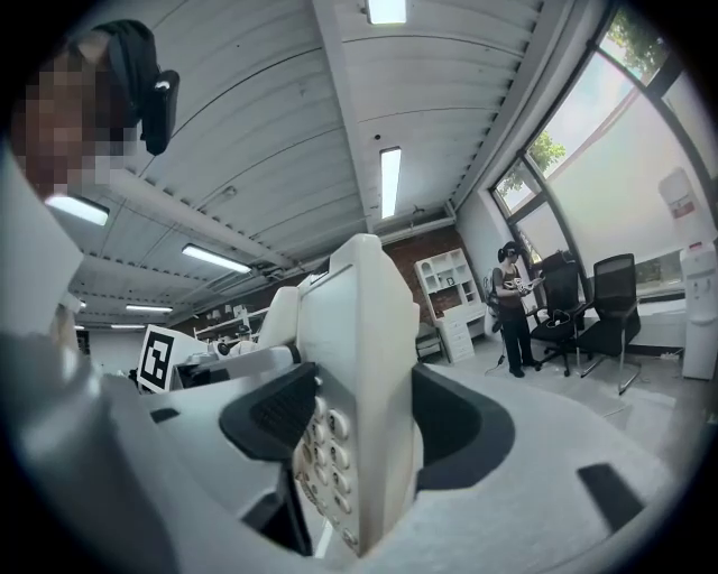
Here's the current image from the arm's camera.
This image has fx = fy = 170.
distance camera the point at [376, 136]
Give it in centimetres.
144.0 centimetres

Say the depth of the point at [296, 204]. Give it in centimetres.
213.8 centimetres

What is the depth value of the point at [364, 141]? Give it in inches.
58.2 inches

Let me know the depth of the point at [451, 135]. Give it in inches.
60.8 inches

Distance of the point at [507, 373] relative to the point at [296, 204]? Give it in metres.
3.507 metres

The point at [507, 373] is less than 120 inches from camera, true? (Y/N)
Y

